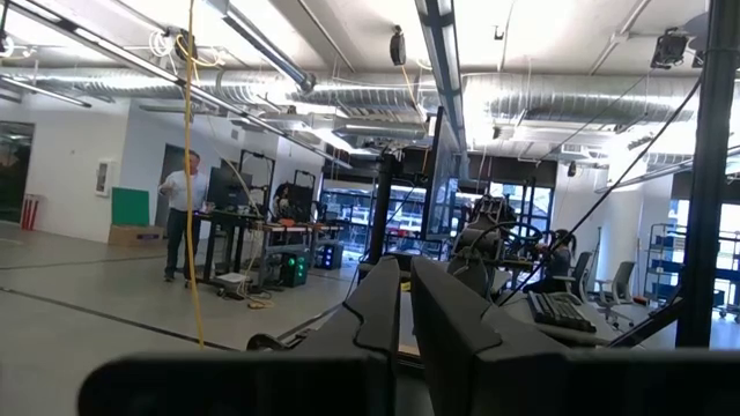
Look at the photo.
> Report the depth value at the point at 575,73. A rough figure will do. Tell me briefly.
I'd estimate 3.7 m.
> Depth check: is the point at 141,87 in front of the point at 605,119 from the camera's point of view?
nope
> Please tell me the depth of the point at 320,277 as seen from the camera. A rough figure will do. Tell me briefly.
I'd say 5.5 m.
> For the point at 520,156 and the point at 688,82, which is farther from the camera? Tell me briefly.
I'd go with the point at 520,156.
> Can you tell how far the point at 26,38 is from the camera? A rough figure will do. Tell me briefly.
I'd estimate 4.8 m.
